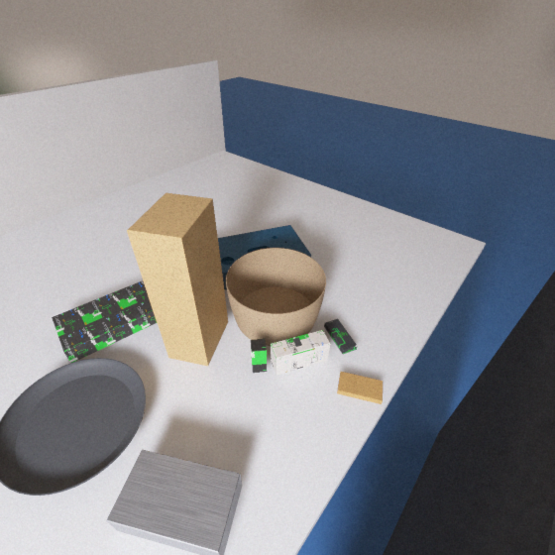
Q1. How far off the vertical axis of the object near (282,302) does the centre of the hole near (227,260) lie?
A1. About 0.140 m.

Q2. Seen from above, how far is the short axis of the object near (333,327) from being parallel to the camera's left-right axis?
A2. About 23 deg.

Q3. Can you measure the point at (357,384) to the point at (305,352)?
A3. About 0.090 m.

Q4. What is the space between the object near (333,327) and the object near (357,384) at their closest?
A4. About 0.039 m.

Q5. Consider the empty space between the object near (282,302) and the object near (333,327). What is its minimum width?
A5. About 0.015 m.

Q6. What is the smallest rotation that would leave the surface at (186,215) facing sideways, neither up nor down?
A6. About 90 deg.

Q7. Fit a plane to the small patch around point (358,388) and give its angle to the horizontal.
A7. About 0 deg.

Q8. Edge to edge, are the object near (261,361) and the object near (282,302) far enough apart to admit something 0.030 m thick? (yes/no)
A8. No.

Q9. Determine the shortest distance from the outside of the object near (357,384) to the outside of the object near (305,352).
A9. About 0.030 m.

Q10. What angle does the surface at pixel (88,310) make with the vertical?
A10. About 90 deg.

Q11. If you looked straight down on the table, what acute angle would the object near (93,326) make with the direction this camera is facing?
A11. About 52 deg.

